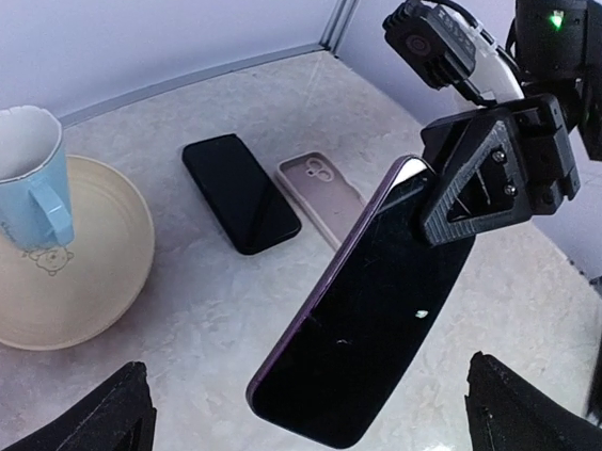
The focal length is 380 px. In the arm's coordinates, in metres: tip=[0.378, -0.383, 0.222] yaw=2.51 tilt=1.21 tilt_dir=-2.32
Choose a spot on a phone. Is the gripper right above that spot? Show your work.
Phone: pixel (335, 367)
Spot straight below the gripper: (262, 418)
Gap right in the picture ≈ 0.031 m
Gap up in the picture ≈ 0.024 m
Picture right, in the arm's axes = (cos(yaw), sin(yaw)) = (cos(2.51), sin(2.51)) = (-0.807, 0.590)
Picture up, in the arm's axes = (-sin(yaw), cos(yaw)) = (-0.590, -0.807)
Move = gap right * picture right + gap up * picture up = 0.031 * (-0.807, 0.590) + 0.024 * (-0.590, -0.807) = (-0.039, -0.001) m
Target = tip + move = (0.378, -0.383) + (-0.039, -0.001) = (0.339, -0.384) m
Distance to move = sqrt((-0.039)^2 + (-0.001)^2) = 0.039 m
Lined up (within 0.02 m)? 0.039 >= 0.02, so no
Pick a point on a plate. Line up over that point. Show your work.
Plate: pixel (50, 299)
Spot straight below the gripper: (262, 418)
Gap right in the picture ≈ -0.163 m
Gap up in the picture ≈ 0.089 m
Picture right, in the arm's axes = (cos(yaw), sin(yaw)) = (cos(2.51), sin(2.51)) = (-0.807, 0.590)
Picture up, in the arm's axes = (-sin(yaw), cos(yaw)) = (-0.590, -0.807)
Move = gap right * picture right + gap up * picture up = -0.163 * (-0.807, 0.590) + 0.089 * (-0.590, -0.807) = (0.079, -0.168) m
Target = tip + move = (0.378, -0.383) + (0.079, -0.168) = (0.457, -0.551) m
Distance to move = sqrt(0.079^2 + (-0.168)^2) = 0.186 m
Lined up to begin with (within 0.02 m)? 0.186 >= 0.02, so no
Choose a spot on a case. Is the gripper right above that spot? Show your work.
Case: pixel (332, 203)
Spot straight below the gripper: (262, 418)
Gap right in the picture ≈ 0.098 m
Gap up in the picture ≈ 0.265 m
Picture right, in the arm's axes = (cos(yaw), sin(yaw)) = (cos(2.51), sin(2.51)) = (-0.807, 0.590)
Picture up, in the arm's axes = (-sin(yaw), cos(yaw)) = (-0.590, -0.807)
Move = gap right * picture right + gap up * picture up = 0.098 * (-0.807, 0.590) + 0.265 * (-0.590, -0.807) = (-0.235, -0.156) m
Target = tip + move = (0.378, -0.383) + (-0.235, -0.156) = (0.143, -0.539) m
Distance to move = sqrt((-0.235)^2 + (-0.156)^2) = 0.282 m
Lined up (within 0.02 m)? 0.282 >= 0.02, so no
